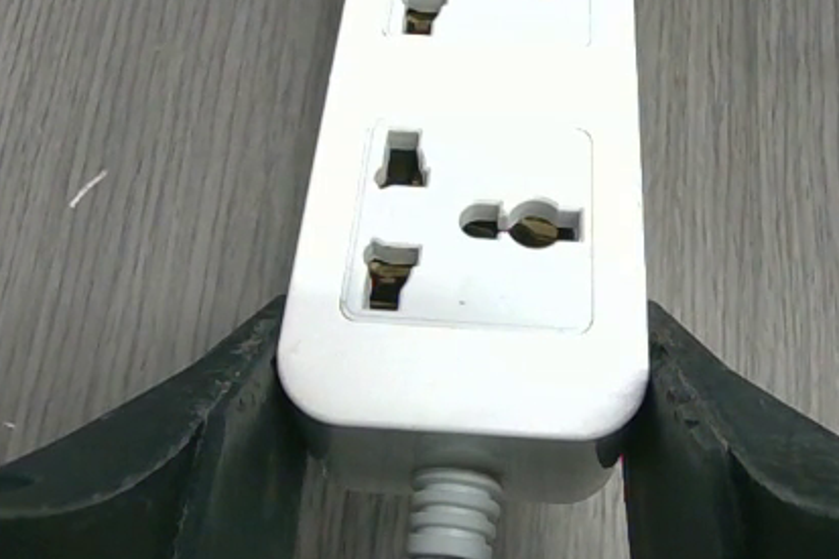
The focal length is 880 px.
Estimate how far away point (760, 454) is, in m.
0.082
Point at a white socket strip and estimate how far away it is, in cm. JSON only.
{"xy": [464, 326], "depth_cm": 11.3}
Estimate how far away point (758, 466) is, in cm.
7.8
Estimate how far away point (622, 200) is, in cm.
12.3
